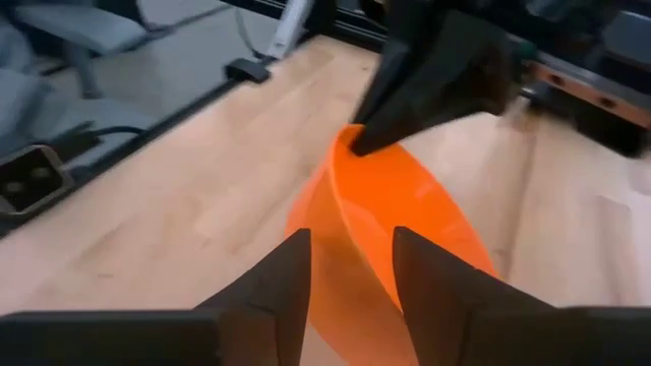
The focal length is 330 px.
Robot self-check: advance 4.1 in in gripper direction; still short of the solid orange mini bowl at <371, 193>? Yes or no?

no

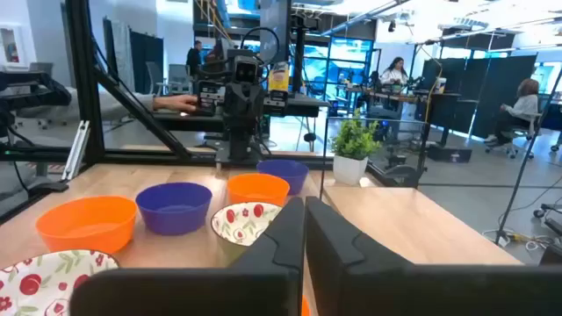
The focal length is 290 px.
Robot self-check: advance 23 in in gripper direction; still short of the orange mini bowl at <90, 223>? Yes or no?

no

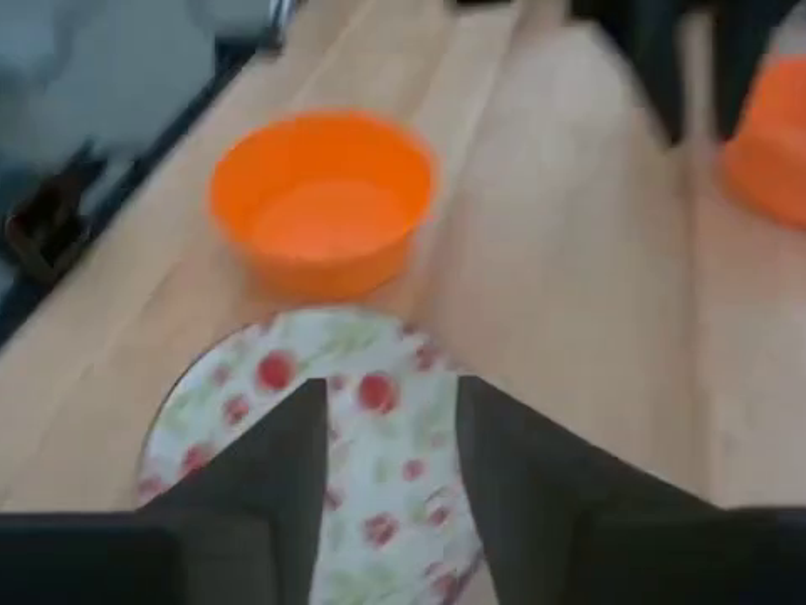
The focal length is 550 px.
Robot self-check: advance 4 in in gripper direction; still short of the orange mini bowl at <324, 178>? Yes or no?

yes

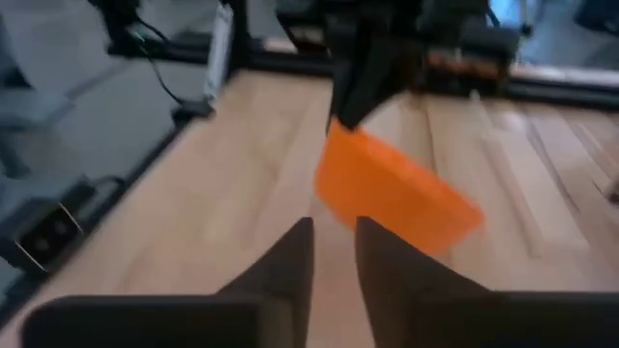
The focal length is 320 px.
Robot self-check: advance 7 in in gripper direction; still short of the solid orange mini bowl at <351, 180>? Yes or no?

no

